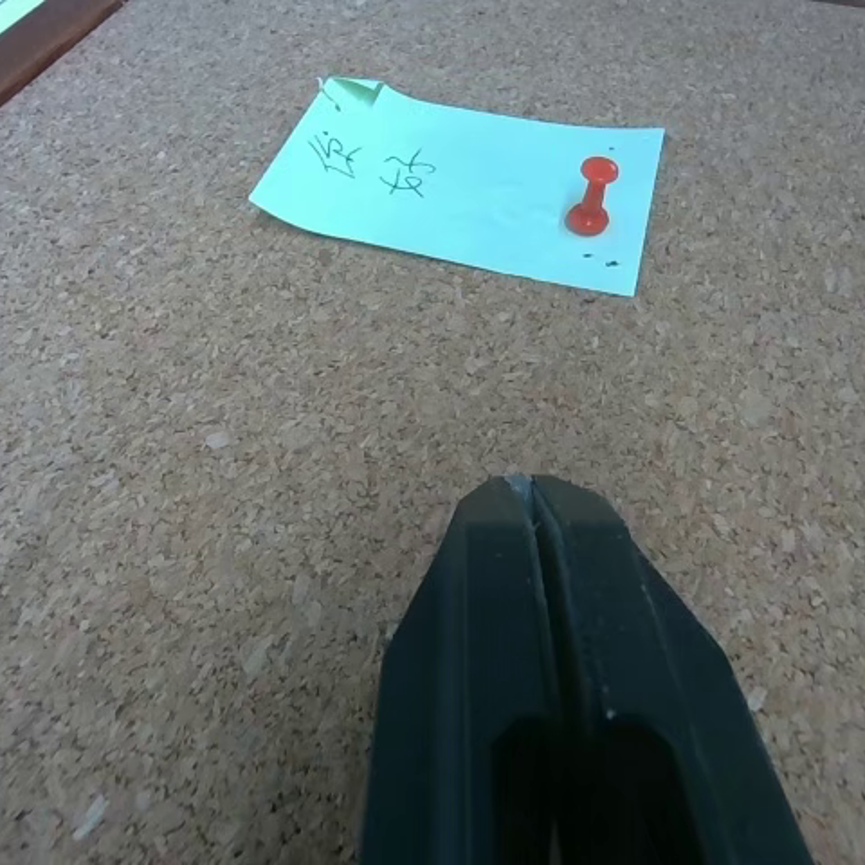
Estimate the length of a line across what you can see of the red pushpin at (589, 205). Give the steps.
True size ≈ 1.4 cm
Edge pixels: (584, 234), (599, 158)
Apparent size = √((599 − 584)² + (234 − 158)²) = 77 px
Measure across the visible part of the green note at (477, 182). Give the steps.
True size ≈ 8.0 cm
Edge pixels: (282, 146), (649, 214)
Apparent size = √((649 − 282)² + (214 − 146)²) = 373 px
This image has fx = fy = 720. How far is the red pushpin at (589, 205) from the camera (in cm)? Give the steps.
Depth = focal length × true size / apparent size = 720 × 1.4 / 77 = 13.1 cm
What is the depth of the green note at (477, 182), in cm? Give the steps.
Depth = focal length × true size / apparent size = 720 × 8.0 / 373 = 15.4 cm
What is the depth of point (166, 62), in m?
0.175
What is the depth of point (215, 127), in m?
0.160
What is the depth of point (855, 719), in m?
0.089
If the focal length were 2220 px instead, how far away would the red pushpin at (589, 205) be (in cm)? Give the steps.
Depth = focal length × true size / apparent size = 2220 × 1.4 / 77 = 40.4 cm
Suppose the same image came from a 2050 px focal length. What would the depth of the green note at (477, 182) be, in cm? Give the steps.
Depth = focal length × true size / apparent size = 2050 × 8.0 / 373 = 44.0 cm
